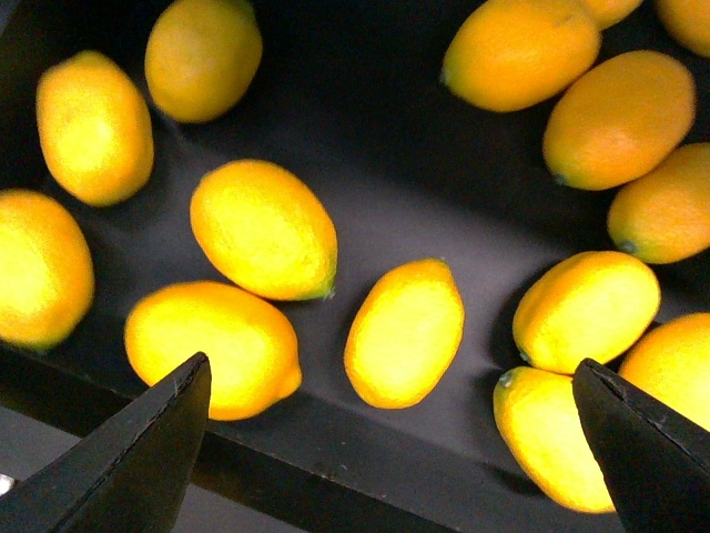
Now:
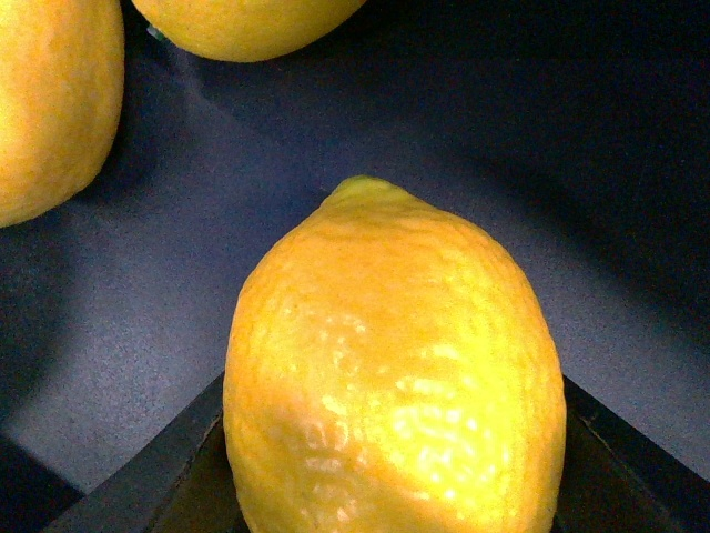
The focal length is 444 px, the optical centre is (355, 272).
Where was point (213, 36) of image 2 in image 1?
[192, 110]
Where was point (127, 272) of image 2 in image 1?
[162, 221]
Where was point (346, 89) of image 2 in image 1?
[246, 126]
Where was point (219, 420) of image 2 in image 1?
on the gripper
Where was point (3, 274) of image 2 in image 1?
[102, 235]
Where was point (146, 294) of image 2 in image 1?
[173, 228]
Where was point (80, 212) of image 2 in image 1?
[135, 199]
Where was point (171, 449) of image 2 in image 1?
on the gripper
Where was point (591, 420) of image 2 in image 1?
on the gripper
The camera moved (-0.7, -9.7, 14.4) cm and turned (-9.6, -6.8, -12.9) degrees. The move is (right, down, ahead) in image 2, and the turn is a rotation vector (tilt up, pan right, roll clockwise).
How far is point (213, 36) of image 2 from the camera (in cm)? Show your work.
Match in image 1: (192, 110)
Lens distortion: small
With the camera's turn undone = (192, 110) rotated by (9.6, 6.8, 12.9) degrees = (288, -2)
Shift in x = 288 - 213 = 75 px
Pixels from centre = 288 - 355 = -67 px
Depth = (focal length * move right - pixels from centre * move ahead) / shift = (444 * (-0.7) - (-67) * 14.4) / 75 = (-310.8 - (-964.8)) / 75 = 654 / 75 = 8.7 cm
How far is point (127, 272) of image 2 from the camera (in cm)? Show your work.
Match in image 1: (162, 221)
Lens distortion: small
With the camera's turn undone = (162, 221) rotated by (9.6, 6.8, 12.9) degrees = (239, 111)
Shift in y = 111 - 272 = -161 px
Pixels from centre = 111 - 272 = -161 px
Depth = (focal length * move down - pixels from centre * move ahead) / shift = (444 * (-9.7) - (-161) * 14.4) / (-161) = (-4306.8 - (-2318.4)) / (-161) = -1988.4 / (-161) = 12.4 cm
